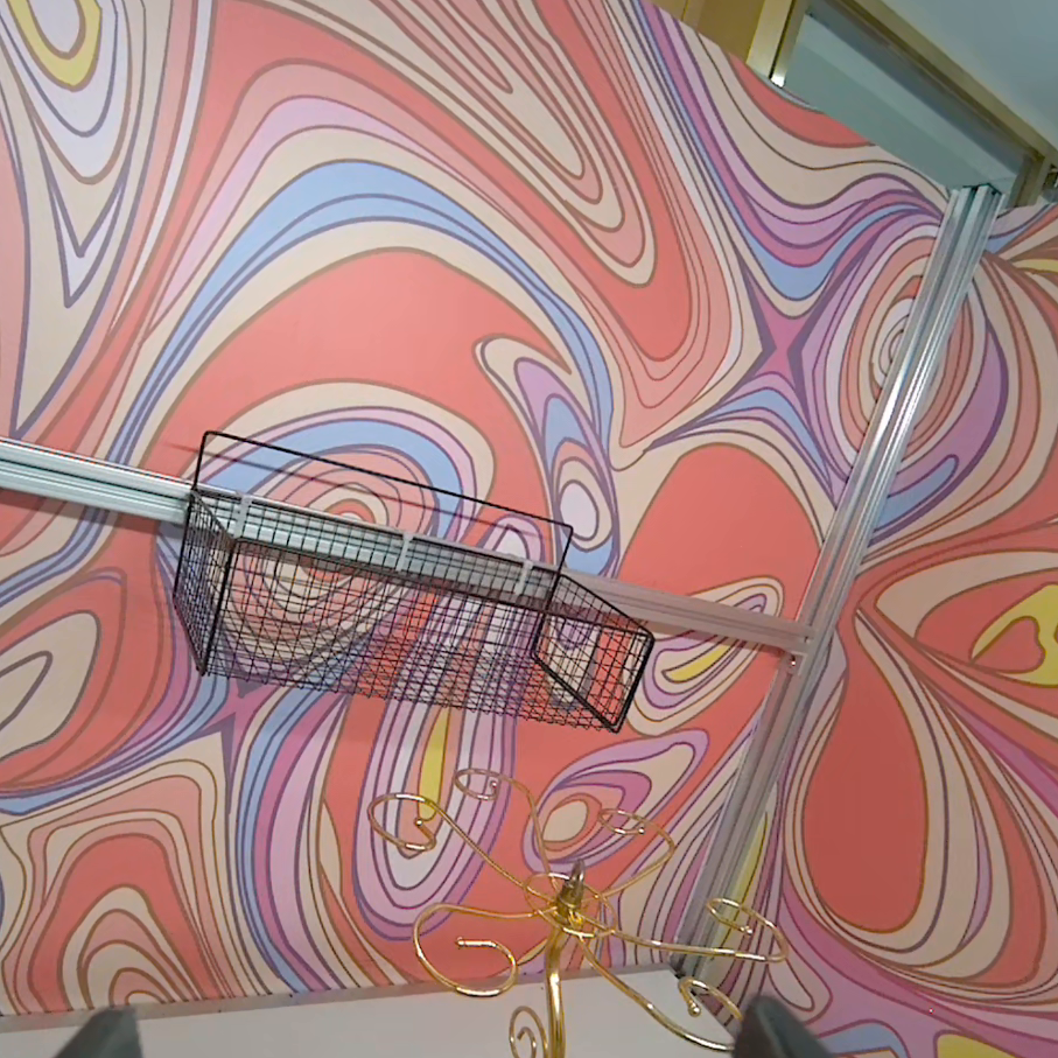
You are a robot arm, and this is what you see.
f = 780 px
The width across the rack at (x=417, y=567) works out to 20.4cm.
The image puts the rack at (x=417, y=567) at a depth of 71.6cm.
